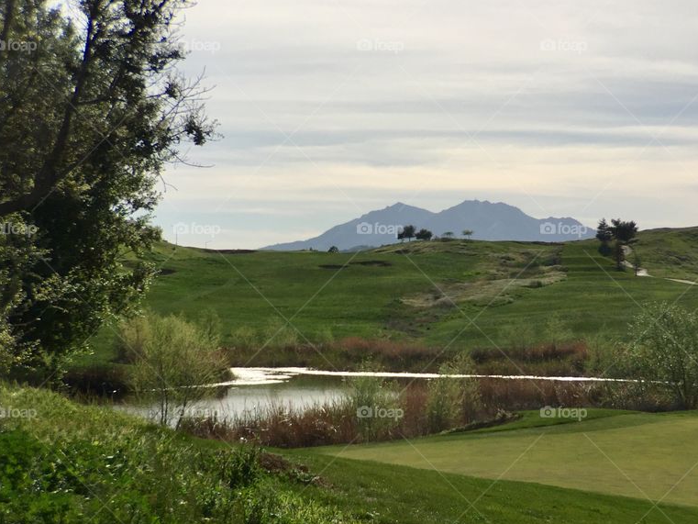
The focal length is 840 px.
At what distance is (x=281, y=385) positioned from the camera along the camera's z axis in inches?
2189

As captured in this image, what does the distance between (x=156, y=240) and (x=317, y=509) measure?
52.0 ft

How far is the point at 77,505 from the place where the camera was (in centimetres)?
1078

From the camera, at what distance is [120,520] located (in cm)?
1035

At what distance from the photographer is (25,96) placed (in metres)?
17.3

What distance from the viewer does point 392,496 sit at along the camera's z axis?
17171 mm

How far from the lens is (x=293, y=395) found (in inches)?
2007

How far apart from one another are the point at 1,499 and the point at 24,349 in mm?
12495

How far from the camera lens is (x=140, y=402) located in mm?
40303

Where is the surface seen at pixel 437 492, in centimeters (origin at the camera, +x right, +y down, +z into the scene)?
(189, 495, 1787)

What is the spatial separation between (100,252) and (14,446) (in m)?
13.5

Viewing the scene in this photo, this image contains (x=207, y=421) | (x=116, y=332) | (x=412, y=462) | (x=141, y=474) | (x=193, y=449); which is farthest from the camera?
(x=116, y=332)

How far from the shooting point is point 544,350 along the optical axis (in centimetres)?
6690

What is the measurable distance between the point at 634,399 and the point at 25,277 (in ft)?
101

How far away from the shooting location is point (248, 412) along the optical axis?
36.7m

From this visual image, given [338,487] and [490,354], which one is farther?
[490,354]

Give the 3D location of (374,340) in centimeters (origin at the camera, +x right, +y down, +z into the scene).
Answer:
(234, 710, 7605)

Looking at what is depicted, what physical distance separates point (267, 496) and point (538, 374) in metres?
48.6

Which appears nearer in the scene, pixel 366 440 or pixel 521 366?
pixel 366 440

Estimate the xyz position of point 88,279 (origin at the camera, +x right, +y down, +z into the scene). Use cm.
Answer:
(-809, 55, 2619)

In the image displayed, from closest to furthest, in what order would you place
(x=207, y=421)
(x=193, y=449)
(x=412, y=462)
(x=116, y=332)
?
(x=193, y=449) → (x=412, y=462) → (x=207, y=421) → (x=116, y=332)

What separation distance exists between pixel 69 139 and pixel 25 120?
1.38 meters

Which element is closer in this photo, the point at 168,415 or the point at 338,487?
the point at 338,487
